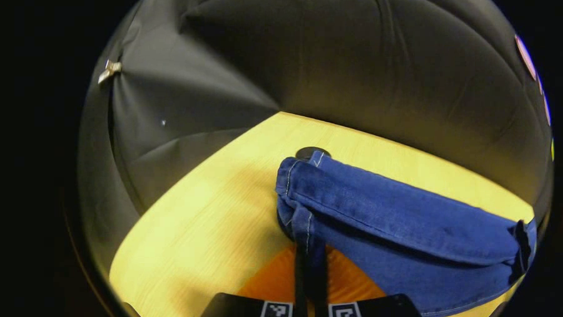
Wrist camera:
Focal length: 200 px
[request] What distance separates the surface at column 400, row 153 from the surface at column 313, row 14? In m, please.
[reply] 0.290 m
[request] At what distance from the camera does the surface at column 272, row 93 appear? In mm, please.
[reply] 369 mm
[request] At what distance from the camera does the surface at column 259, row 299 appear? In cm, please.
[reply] 7.4 cm
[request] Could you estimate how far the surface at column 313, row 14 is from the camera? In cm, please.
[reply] 20.4 cm
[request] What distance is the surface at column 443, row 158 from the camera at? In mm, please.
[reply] 292 mm
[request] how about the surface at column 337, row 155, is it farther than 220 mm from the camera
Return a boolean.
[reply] True
